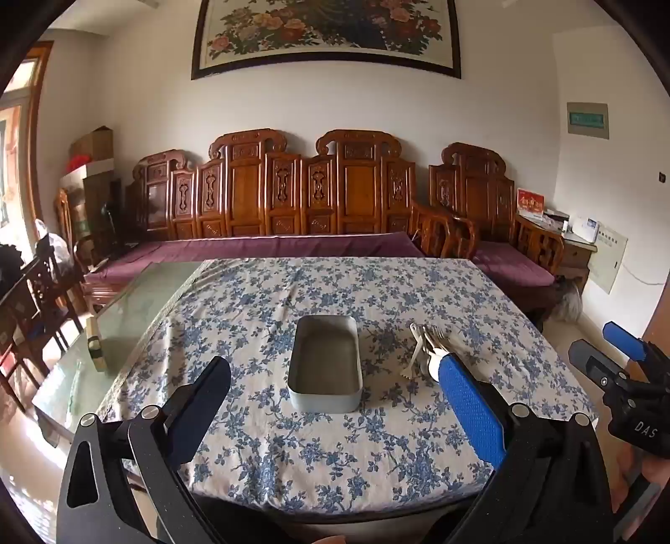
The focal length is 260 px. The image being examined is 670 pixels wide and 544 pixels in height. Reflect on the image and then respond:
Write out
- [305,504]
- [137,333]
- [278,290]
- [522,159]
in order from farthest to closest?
[522,159] → [278,290] → [137,333] → [305,504]

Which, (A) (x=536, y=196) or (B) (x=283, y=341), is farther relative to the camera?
(A) (x=536, y=196)

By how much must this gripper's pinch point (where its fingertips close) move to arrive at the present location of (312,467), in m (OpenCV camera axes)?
(-0.032, 0.228, 0.173)

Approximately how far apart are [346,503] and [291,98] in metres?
1.795

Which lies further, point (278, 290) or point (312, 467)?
point (278, 290)

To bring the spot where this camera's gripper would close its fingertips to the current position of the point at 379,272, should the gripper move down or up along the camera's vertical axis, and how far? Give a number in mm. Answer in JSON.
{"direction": "up", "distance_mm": 75}

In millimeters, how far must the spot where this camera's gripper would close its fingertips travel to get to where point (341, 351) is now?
404

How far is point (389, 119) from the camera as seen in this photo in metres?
1.342

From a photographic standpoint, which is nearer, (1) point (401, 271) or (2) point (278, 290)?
(2) point (278, 290)

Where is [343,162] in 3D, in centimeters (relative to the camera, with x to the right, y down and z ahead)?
(5.1, -73.1, 142.4)

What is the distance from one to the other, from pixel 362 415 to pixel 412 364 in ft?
0.505

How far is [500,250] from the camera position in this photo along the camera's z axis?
1.345 m

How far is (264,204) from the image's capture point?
1.481 meters

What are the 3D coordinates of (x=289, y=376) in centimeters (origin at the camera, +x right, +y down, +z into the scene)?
(-7.4, 15.1, 40.3)

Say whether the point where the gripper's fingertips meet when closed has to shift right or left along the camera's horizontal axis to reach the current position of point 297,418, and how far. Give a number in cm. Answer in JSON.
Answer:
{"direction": "left", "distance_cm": 6.0}

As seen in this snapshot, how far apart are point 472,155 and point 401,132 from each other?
1.662 feet

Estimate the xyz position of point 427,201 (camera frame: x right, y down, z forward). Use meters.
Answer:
(0.604, -0.547, 1.543)

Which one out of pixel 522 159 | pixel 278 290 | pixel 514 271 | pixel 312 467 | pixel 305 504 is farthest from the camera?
pixel 522 159

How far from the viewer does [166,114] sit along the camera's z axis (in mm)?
1228

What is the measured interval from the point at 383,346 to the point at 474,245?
2.485ft

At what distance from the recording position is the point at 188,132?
132.0cm

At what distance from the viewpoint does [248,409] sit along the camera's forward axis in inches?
15.28

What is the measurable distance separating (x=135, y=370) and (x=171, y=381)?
12.0cm

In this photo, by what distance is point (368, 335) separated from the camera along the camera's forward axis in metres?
0.569

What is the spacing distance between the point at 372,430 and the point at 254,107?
5.690ft

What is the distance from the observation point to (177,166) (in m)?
1.387

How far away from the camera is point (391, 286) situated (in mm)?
764
